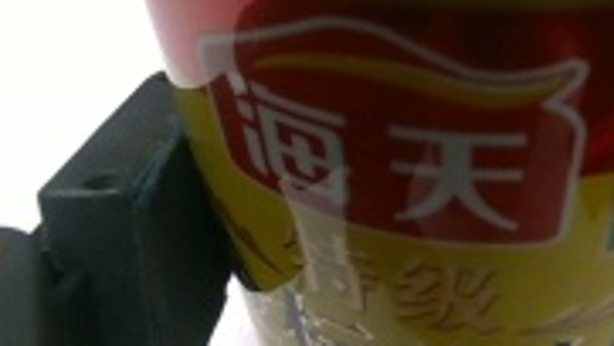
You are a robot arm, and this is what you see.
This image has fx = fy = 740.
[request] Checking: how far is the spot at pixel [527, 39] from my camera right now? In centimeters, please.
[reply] 5.0 centimeters
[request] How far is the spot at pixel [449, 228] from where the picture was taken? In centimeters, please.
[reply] 6.4 centimeters
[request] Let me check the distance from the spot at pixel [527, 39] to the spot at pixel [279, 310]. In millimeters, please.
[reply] 47 millimeters
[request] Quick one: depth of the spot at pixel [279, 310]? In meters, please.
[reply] 0.086 meters
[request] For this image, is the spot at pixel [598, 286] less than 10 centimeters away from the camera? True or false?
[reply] true
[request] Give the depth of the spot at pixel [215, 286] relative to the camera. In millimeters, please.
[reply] 96 millimeters
